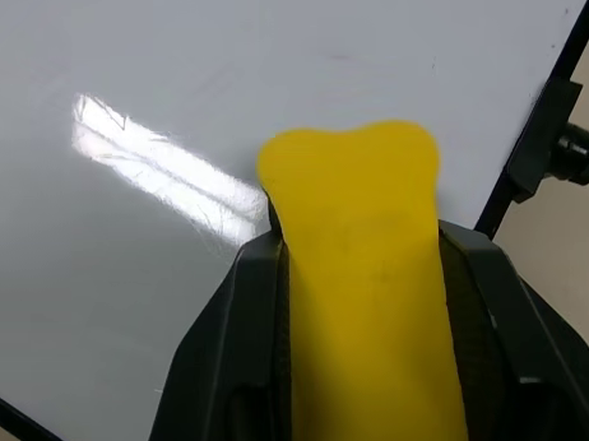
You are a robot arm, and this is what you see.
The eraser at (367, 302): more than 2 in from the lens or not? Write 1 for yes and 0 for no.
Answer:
1
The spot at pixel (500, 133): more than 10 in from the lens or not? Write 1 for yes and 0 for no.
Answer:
0
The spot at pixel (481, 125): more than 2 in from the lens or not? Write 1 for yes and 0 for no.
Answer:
1
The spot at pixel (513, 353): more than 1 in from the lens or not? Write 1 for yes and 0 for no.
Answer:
1
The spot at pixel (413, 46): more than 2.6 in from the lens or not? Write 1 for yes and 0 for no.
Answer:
1
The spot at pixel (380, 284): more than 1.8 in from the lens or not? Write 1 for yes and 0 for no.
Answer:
1
